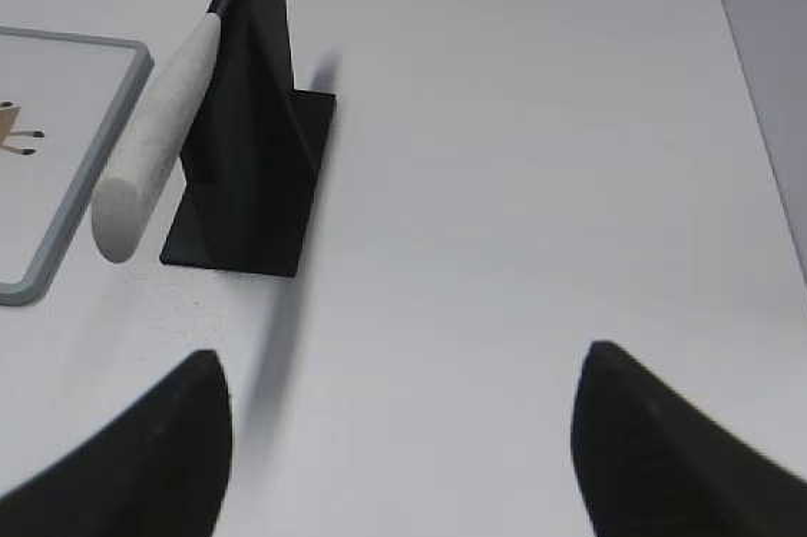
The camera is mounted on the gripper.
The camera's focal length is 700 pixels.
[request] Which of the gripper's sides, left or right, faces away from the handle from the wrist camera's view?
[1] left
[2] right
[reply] [2]
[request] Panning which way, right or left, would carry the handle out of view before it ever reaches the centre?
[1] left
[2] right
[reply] [2]
